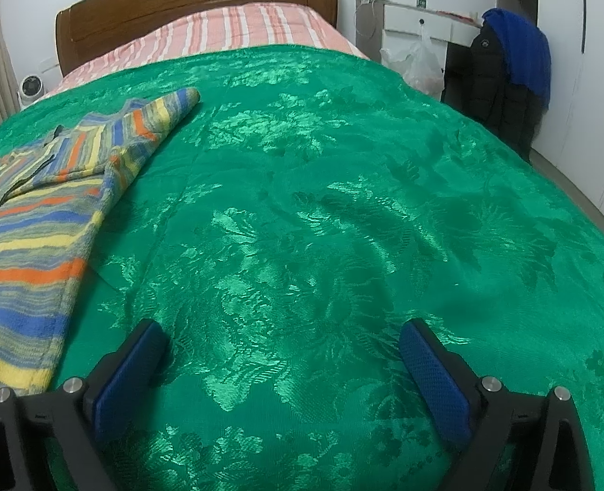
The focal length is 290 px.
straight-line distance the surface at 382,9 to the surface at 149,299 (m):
1.53
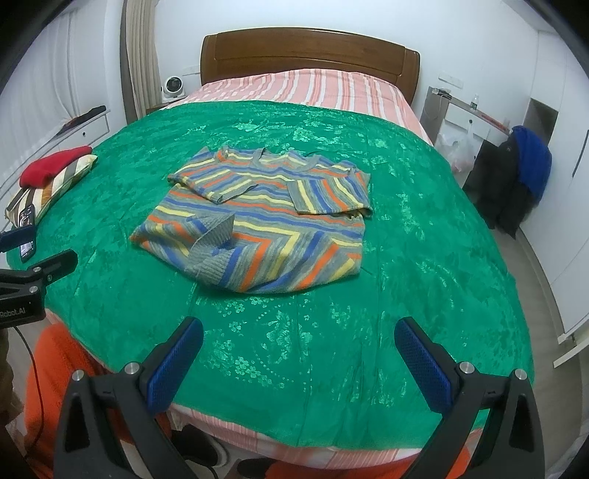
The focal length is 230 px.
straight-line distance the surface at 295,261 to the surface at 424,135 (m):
1.19
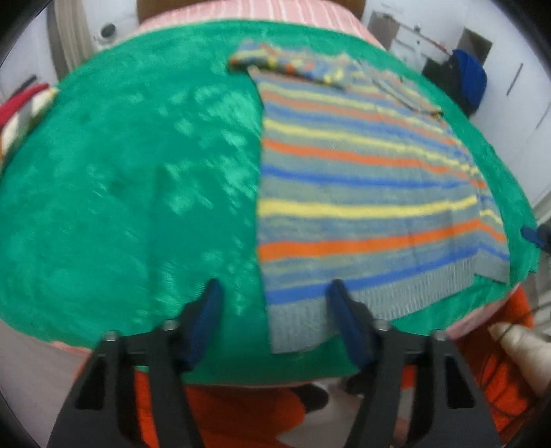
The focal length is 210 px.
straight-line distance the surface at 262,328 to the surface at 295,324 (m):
0.02
